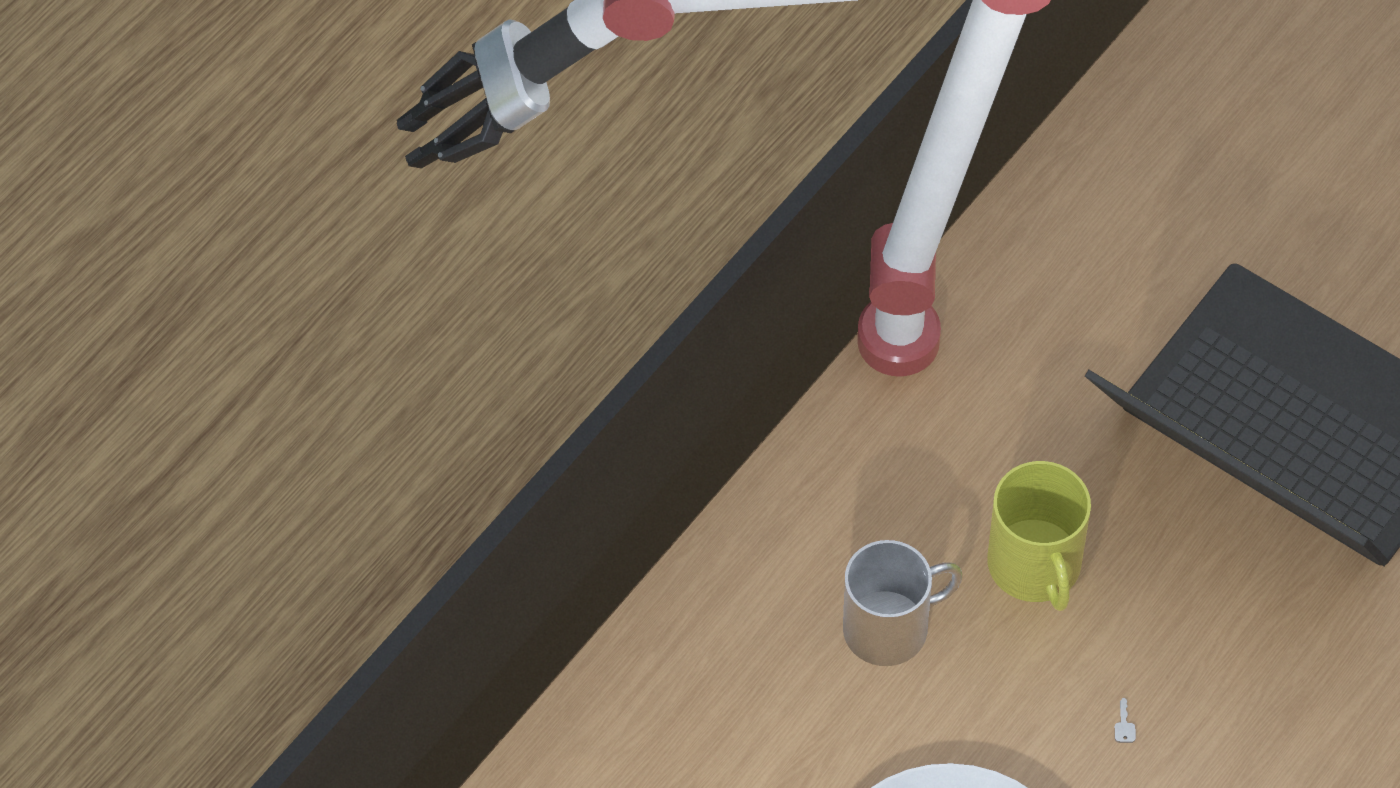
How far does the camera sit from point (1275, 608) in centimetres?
341.3

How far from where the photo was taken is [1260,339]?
11.664 feet

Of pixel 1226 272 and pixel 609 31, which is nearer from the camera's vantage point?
pixel 609 31

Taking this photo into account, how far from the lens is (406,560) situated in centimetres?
445.5

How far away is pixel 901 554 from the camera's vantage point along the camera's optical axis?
3354mm

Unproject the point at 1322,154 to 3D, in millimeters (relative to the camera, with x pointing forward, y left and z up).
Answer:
(3684, -648, 249)

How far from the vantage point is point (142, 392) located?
4.59 meters

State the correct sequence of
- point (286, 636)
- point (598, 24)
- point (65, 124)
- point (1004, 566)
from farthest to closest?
point (65, 124) → point (286, 636) → point (1004, 566) → point (598, 24)

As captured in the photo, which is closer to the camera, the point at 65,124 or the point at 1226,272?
the point at 1226,272

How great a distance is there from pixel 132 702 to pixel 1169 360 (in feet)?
4.87

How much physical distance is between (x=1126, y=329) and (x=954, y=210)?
370 mm

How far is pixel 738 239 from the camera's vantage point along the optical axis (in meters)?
4.70

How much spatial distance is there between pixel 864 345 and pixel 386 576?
110.1cm

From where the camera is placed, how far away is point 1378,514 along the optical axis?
344.9 centimetres

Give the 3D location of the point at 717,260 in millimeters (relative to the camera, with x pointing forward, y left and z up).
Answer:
(4678, -23, 177)

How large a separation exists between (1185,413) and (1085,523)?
0.24 metres

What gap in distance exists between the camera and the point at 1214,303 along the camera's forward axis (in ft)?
11.74

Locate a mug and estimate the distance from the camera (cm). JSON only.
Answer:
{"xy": [1038, 532], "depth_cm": 345.5}
